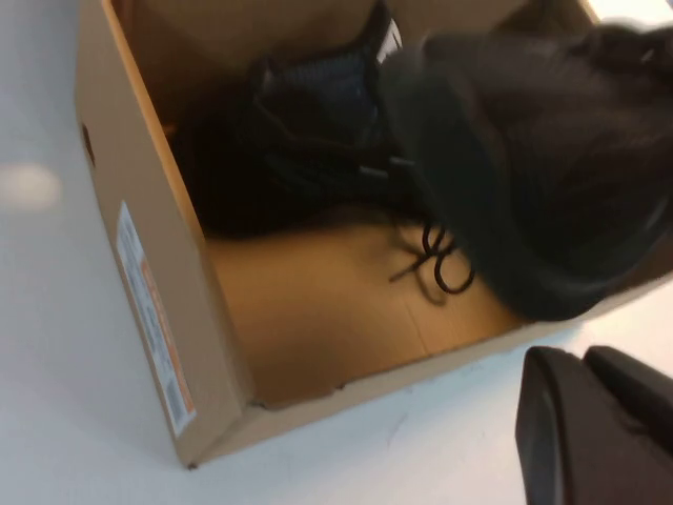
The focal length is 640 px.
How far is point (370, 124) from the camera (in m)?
0.373
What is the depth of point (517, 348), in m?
0.458
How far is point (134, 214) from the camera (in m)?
0.298
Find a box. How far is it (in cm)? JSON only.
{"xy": [271, 334], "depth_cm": 38.1}
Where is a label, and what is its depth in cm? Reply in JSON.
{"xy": [129, 247], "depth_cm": 32.6}
